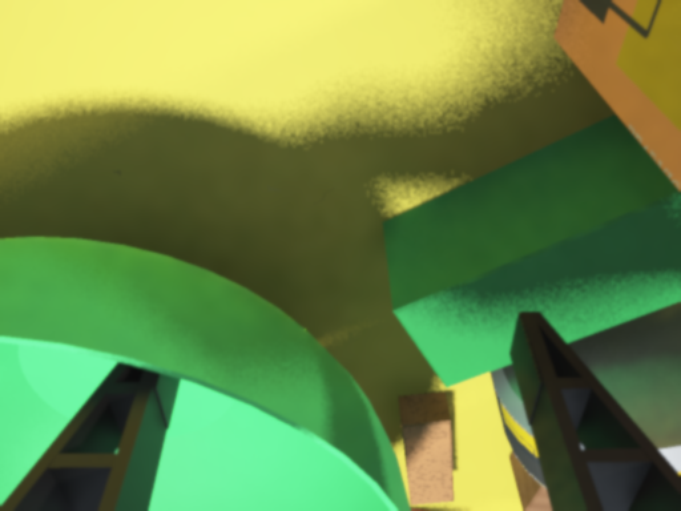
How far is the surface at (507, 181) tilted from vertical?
0 degrees

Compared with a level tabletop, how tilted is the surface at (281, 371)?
86 degrees

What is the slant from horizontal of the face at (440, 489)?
0 degrees

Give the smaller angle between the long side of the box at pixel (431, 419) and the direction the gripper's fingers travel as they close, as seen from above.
83 degrees

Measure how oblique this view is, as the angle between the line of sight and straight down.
37 degrees

